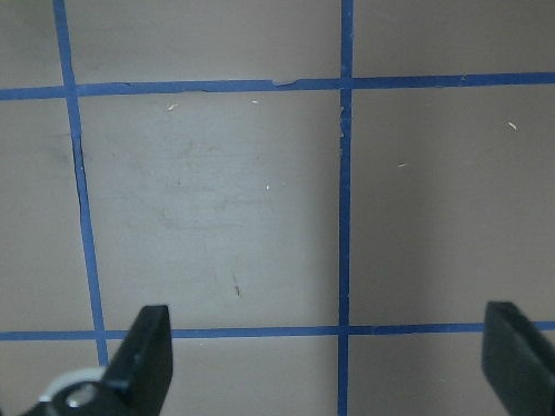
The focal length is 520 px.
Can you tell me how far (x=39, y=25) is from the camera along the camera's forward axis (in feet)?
1.426

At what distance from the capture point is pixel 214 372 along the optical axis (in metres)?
0.532

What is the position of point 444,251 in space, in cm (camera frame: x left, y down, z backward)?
(-15.7, 4.1, -48.8)

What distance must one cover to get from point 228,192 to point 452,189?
0.203 meters

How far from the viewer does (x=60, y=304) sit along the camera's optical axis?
1.682ft

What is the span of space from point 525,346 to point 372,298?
0.391 meters

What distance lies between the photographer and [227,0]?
42.6 centimetres

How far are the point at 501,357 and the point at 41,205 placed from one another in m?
0.446

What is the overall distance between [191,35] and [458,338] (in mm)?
380

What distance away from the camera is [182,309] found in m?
0.512

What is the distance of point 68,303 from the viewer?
0.512 metres

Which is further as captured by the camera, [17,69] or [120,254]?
[120,254]

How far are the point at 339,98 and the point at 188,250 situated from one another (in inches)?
7.80

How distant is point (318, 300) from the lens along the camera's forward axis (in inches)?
19.91

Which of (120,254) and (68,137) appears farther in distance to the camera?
(120,254)

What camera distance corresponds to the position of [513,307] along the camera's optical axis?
0.138 meters

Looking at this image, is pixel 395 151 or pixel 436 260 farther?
pixel 436 260

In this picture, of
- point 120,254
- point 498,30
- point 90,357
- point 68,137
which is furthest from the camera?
point 90,357

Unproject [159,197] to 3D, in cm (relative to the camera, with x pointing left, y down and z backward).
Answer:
(10.8, -1.0, -47.8)

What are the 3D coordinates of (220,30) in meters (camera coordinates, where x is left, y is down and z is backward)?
(0.048, -0.149, -0.433)

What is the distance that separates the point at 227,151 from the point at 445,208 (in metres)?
0.205

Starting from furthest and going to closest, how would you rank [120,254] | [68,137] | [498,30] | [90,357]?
[90,357]
[120,254]
[68,137]
[498,30]

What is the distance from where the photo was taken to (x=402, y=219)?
1.572 ft
